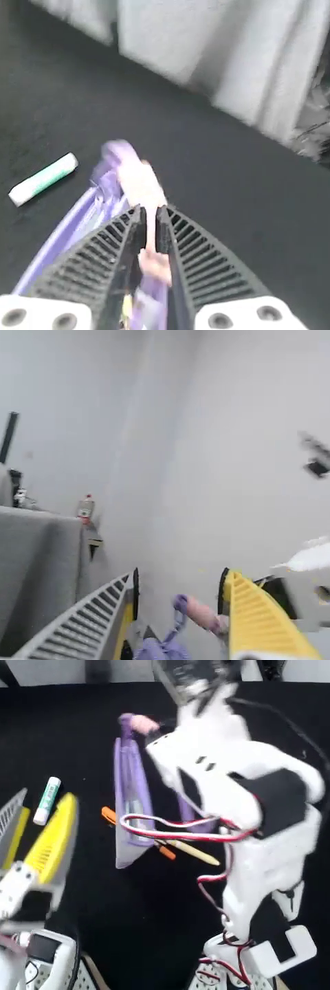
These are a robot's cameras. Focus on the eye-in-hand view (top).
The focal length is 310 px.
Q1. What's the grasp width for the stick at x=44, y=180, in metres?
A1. About 0.024 m across.

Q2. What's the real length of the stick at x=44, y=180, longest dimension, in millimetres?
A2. Somewhere around 96 mm.

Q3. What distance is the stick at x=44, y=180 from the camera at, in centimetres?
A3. Somewhere near 40.7 cm.

